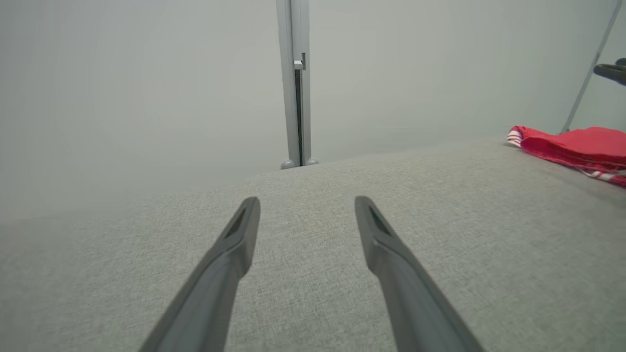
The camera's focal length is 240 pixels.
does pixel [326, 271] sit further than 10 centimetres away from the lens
Yes.
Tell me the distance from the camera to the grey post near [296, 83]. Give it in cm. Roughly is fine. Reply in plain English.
The camera's distance to the grey post near [296, 83] comes out to 60 centimetres.
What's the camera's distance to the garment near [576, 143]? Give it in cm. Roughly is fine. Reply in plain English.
The camera is separated from the garment near [576, 143] by 32 centimetres.
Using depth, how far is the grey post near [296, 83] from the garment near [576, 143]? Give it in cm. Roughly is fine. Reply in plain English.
The real-world distance between the grey post near [296, 83] and the garment near [576, 143] is approximately 54 centimetres.
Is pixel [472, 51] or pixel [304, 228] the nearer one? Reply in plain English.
Of pixel [472, 51] and pixel [304, 228], the camera is closer to pixel [304, 228].
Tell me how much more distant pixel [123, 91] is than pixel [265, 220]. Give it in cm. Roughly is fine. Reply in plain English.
Seen from the camera, pixel [123, 91] lies further off than pixel [265, 220] by about 26 centimetres.
